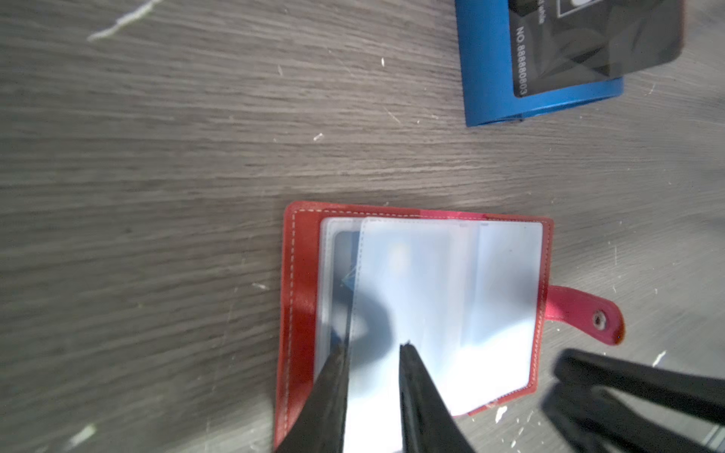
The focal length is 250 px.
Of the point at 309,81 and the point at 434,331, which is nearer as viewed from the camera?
the point at 309,81

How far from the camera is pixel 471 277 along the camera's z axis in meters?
0.128

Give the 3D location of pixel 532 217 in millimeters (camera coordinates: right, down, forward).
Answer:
(99, -1, 153)

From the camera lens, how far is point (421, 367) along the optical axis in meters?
0.079

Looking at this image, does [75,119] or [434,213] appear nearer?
[75,119]

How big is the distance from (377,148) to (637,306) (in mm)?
282

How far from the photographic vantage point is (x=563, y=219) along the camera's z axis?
0.557 feet

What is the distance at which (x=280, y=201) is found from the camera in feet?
0.306

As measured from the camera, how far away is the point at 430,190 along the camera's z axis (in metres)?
0.121

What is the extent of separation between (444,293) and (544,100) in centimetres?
9.0

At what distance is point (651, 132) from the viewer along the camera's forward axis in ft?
0.713

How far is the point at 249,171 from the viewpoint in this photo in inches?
3.48

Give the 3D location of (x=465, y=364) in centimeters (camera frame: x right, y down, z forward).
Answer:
(5.0, 7.1, 13.2)

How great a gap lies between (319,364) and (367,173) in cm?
7.5

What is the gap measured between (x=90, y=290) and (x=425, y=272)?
4.51 inches

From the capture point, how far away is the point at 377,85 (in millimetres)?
106

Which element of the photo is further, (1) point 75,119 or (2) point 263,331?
(2) point 263,331
